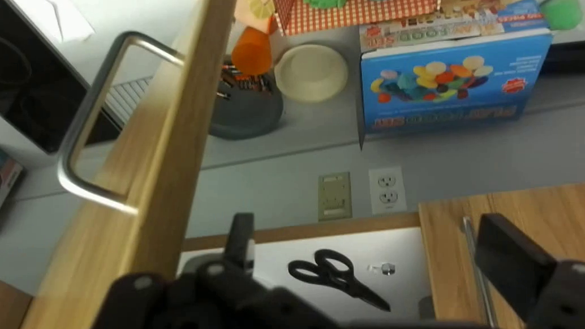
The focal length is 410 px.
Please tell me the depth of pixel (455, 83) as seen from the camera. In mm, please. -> 707 millimetres
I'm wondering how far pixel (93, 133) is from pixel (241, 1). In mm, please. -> 598 millimetres
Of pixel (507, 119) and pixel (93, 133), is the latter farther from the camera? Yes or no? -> yes
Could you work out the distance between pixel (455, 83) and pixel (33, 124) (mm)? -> 1035 millimetres
